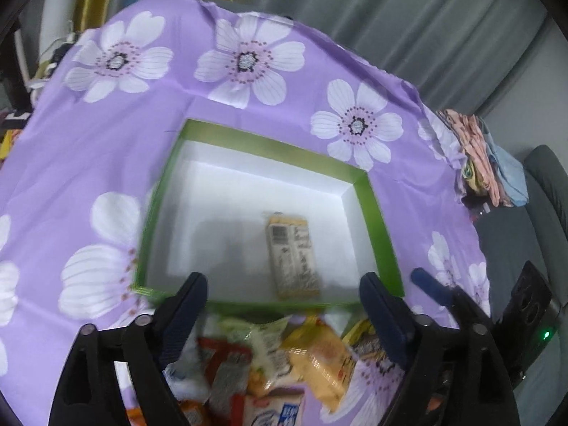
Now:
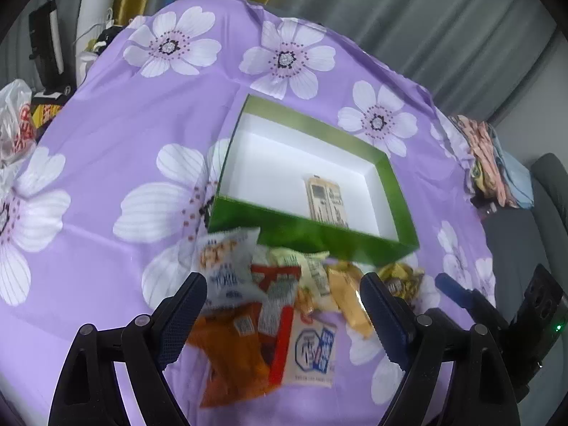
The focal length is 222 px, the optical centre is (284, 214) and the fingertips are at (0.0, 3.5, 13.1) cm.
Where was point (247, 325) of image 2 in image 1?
[196, 417]
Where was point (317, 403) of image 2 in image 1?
out of view
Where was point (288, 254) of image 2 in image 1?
[241, 326]
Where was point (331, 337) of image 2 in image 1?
[295, 409]
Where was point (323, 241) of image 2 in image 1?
[283, 308]
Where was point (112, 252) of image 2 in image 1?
[61, 330]
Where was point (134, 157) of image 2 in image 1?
[69, 214]
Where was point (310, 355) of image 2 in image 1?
out of view
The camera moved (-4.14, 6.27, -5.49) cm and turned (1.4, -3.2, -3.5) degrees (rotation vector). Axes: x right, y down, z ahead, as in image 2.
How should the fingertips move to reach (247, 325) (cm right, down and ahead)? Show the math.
Match in image 1: (196, 417)
Lens distortion: too large to triangulate
Estimated depth ≈ 15.7 cm
Right of the camera ≈ -2.9 cm
Down from the camera ≈ 8.7 cm
Offset = (right, down, depth) - fingertips = (-2.9, 8.7, 15.7) - (0.0, 3.5, 13.1) = (-2.9, 5.2, 2.6) cm
Between the fingers? no
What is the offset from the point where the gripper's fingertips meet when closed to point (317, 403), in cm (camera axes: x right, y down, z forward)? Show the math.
Match in image 1: out of view, so can't triangulate
Estimated depth ≈ 16.6 cm
Right of the camera ≈ 3.5 cm
Down from the camera ≈ 19.7 cm
Offset = (right, down, depth) - fingertips = (3.5, 19.7, 16.6) - (0.0, 3.5, 13.1) = (3.5, 16.2, 3.5) cm
Between the fingers? no
